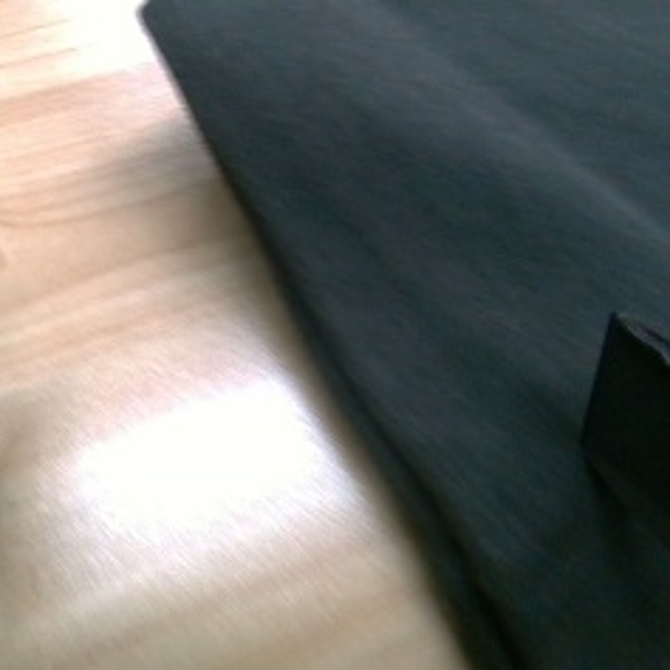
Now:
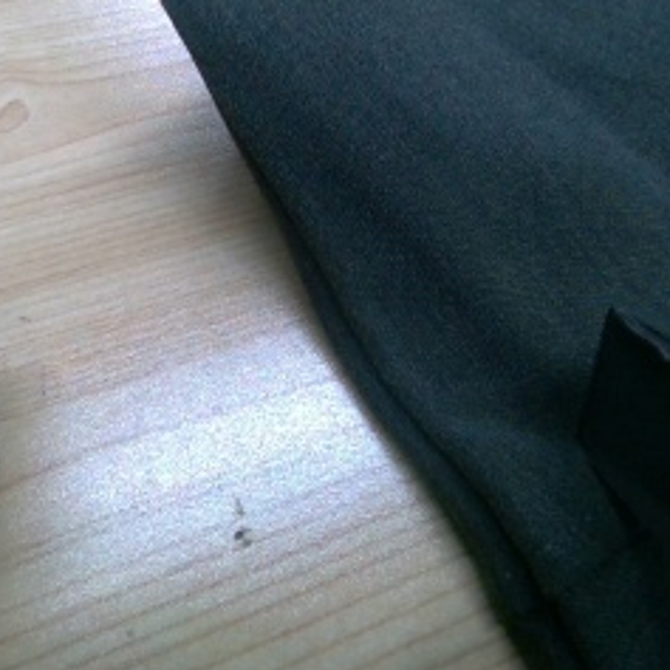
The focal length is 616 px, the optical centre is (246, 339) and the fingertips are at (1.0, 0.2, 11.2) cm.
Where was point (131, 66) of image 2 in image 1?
[110, 202]
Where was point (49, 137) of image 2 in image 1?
[28, 288]
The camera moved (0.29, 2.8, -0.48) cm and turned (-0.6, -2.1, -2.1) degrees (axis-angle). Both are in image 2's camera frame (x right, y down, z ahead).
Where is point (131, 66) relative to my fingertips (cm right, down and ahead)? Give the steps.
In image 1: (110, 202)
Lens distortion: small
Corrected for the turn = (110, 202) rotated by (0.6, 2.1, 2.1) degrees = (138, 192)
Disparity in y = 192 − 66 = 126 px
Pixels from centre = 192 − 339 = -147 px
Depth = (focal length × move down − pixels from centre × move ahead) / disparity = (616 × 2.8 − (-147) × (-0.48)) / 126 = (1724.8 − 70.56) / 126 = 1654.24 / 126 = 13.1 cm
Right of the camera = (x − centre x) × depth / focal length = (131 − 246) × 13.1 / 616 = -2.4 cm
Down from the camera = (y − centre y) × depth / focal length = (66 − 339) × 13.1 / 616 = -5.8 cm
Offset = (right, down, depth) − fingertips = (-2.4, -5.8, 13.1) − (1.0, 0.2, 11.2) = (-3.4, -6.0, 1.9) cm
Would the fingertips close on that exact spot? no
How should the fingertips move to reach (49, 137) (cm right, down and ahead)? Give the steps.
In image 1: (28, 288)
Lens distortion: small
Corrected for the turn = (28, 288) rotated by (0.6, 2.1, 2.1) degrees = (55, 275)
Disparity in y = 275 − 137 = 138 px
Pixels from centre = 275 − 339 = -64 px
Depth = (focal length × move down − pixels from centre × move ahead) / disparity = (616 × 2.8 − (-64) × (-0.48)) / 138 = (1724.8 − 30.72) / 138 = 1694.08 / 138 = 12.3 cm
Right of the camera = (x − centre x) × depth / focal length = (49 − 246) × 12.3 / 616 = -3.9 cm
Down from the camera = (y − centre y) × depth / focal length = (137 − 339) × 12.3 / 616 = -4.0 cm
Offset = (right, down, depth) − fingertips = (-3.9, -4.0, 12.3) − (1.0, 0.2, 11.2) = (-4.9, -4.2, 1.1) cm
Would the fingertips close on that exact spot? no
